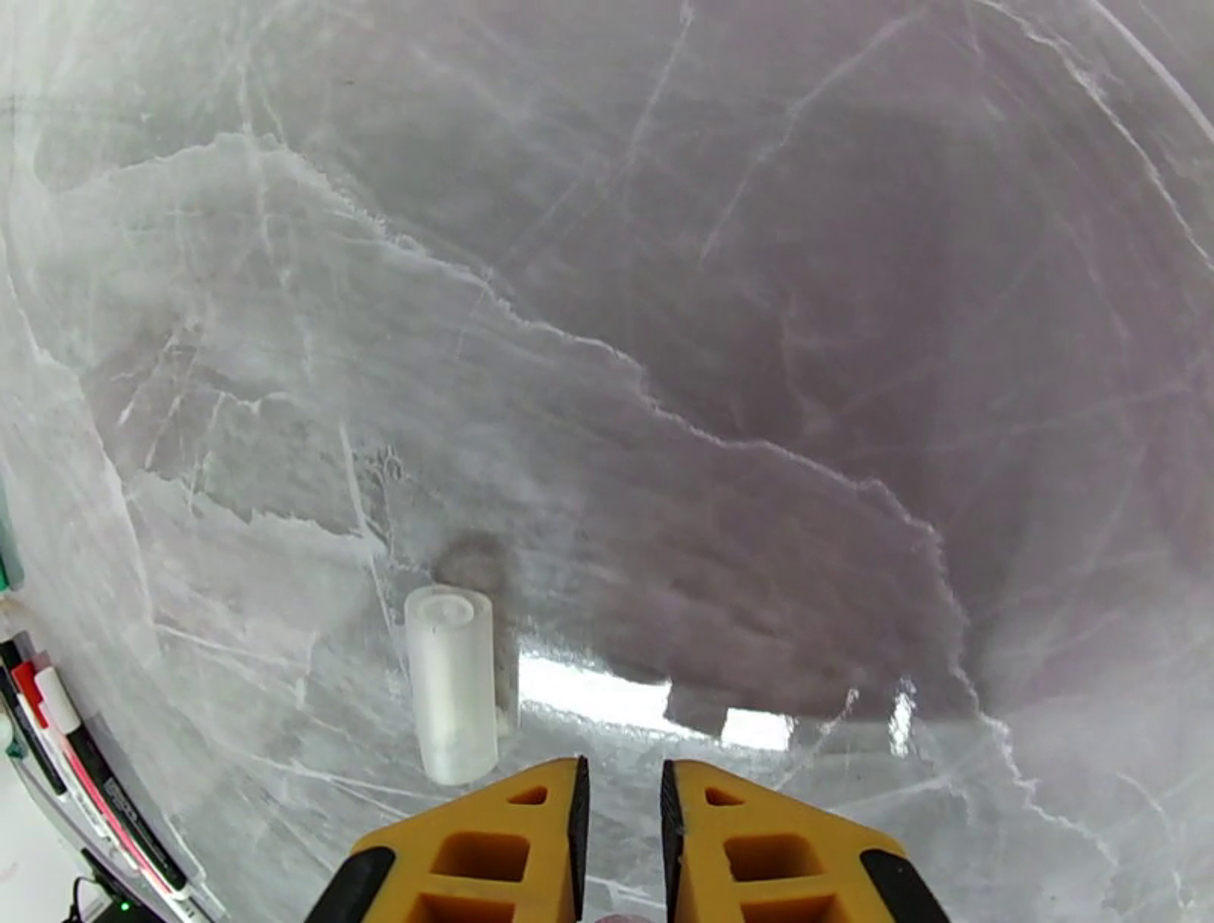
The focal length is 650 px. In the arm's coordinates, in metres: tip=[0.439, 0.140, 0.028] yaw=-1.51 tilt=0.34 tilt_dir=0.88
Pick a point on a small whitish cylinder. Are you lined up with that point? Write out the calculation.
Small whitish cylinder: at (448, 620)
Where the gripper would land: (661, 720)
Error right in the image ≈ -0.034 m
Error up in the image ≈ 0.021 m
Image right, in the arm's axes = (cos(yaw), sin(yaw)) = (cos(-1.51), sin(-1.51)) = (0.061, -0.998)
Image up, in the arm's axes = (-sin(yaw), cos(yaw)) = (0.998, 0.061)
Move = error right · image right + error up · image up = -0.034 · (0.061, -0.998) + 0.021 · (0.998, 0.061) = (0.019, 0.035) m
New position = tip + move = (0.439, 0.140) + (0.019, 0.035) = (0.458, 0.175) m
Length of the move = √(0.019² + 0.035²) = 0.040 m
Lined up (within 0.02 m)? 0.040 ≥ 0.02, so no
